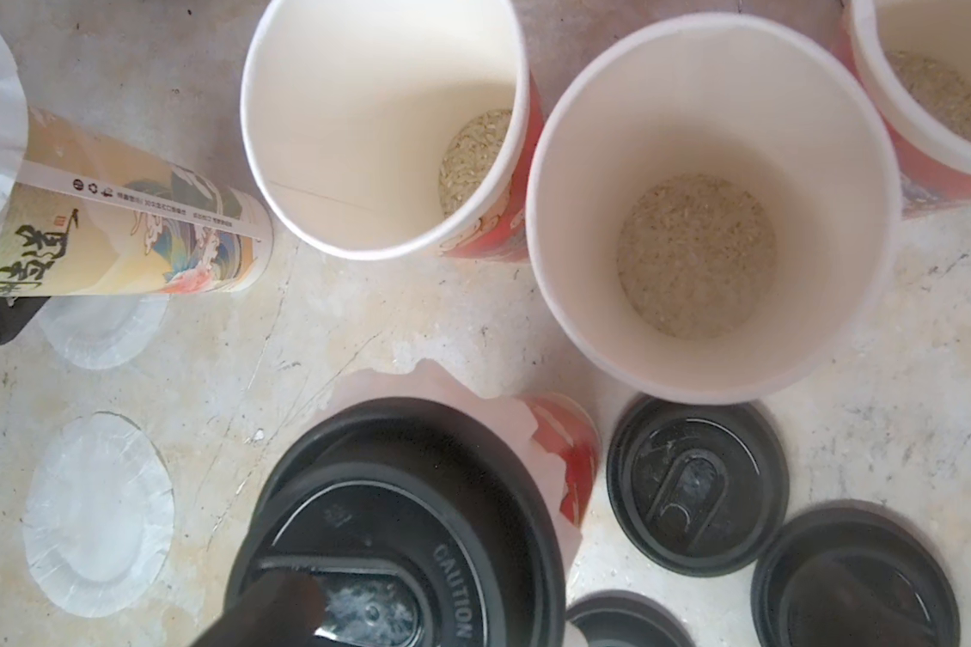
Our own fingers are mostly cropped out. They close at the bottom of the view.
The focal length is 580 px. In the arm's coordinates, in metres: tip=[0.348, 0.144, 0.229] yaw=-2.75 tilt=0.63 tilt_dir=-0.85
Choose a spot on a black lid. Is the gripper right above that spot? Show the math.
Black lid: at (695, 461)
Spot straight below the gripper: (636, 455)
Gap right in the image: about 0.028 m
Gap up in the image: about -0.002 m
Image right, in the arm's axes = (cos(yaw), sin(yaw)) = (cos(-2.75), sin(-2.75)) = (-0.924, -0.382)
Image up, in the arm's axes = (-sin(yaw), cos(yaw)) = (0.382, -0.924)
Move = gap right * image right + gap up * image up = 0.028 * (-0.924, -0.382) + (-0.002) * (0.382, -0.924) = (-0.027, -0.009) m
Target = tip + move = (0.348, 0.144) + (-0.027, -0.009) = (0.321, 0.135) m
Distance to move = sqrt((-0.027)^2 + (-0.009)^2) = 0.028 m
Lined up (within 0.02 m)? 0.028 >= 0.02, so no
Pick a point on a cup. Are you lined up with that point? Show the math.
Cup: at (718, 82)
Spot straight below the gripper: (636, 455)
Gap right in the image: about 0.033 m
Gap up in the image: about 0.112 m
Image right, in the arm's axes = (cos(yaw), sin(yaw)) = (cos(-2.75), sin(-2.75)) = (-0.924, -0.382)
Image up, in the arm's axes = (-sin(yaw), cos(yaw)) = (0.382, -0.924)
Move = gap right * image right + gap up * image up = 0.033 * (-0.924, -0.382) + 0.112 * (0.382, -0.924) = (0.012, -0.116) m
Target = tip + move = (0.348, 0.144) + (0.012, -0.116) = (0.360, 0.028) m
Distance to move = sqrt(0.012^2 + (-0.116)^2) = 0.117 m
Lined up (within 0.02 m)? 0.117 >= 0.02, so no
